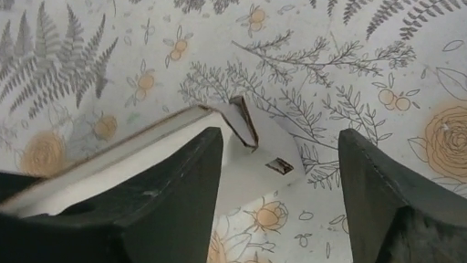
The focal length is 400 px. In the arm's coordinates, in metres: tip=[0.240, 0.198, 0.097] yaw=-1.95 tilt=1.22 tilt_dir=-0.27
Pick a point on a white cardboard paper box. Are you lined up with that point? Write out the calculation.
White cardboard paper box: pixel (260, 155)
Where the gripper would land if it went straight down: (327, 169)
Offset right in the picture ≈ -0.021 m
Offset up in the picture ≈ 0.000 m
Picture right, in the arm's axes = (cos(yaw), sin(yaw)) = (cos(-1.95), sin(-1.95)) = (-0.370, -0.929)
Picture up, in the arm's axes = (-sin(yaw), cos(yaw)) = (0.929, -0.370)
Move = offset right × picture right + offset up × picture up = -0.021 × (-0.370, -0.929) + 0.000 × (0.929, -0.370) = (0.008, 0.020) m
New position = tip + move = (0.240, 0.198) + (0.008, 0.020) = (0.248, 0.218) m
Length of the move = √(0.008² + 0.020²) = 0.022 m
Lined up (within 0.02 m)? 0.022 ≥ 0.02, so no
